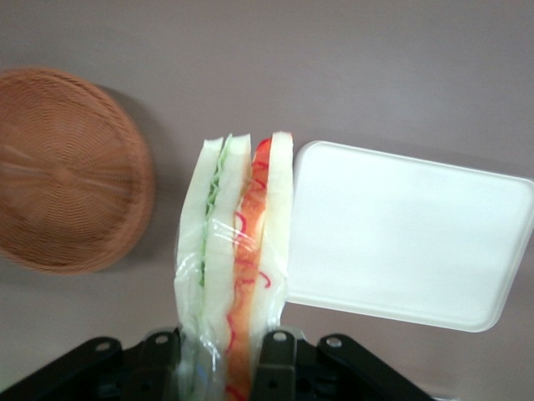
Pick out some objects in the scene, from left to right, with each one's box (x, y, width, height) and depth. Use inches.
brown wicker basket: [0, 68, 154, 206], 19.6 in
white plastic tray: [289, 141, 245, 191], 20.3 in

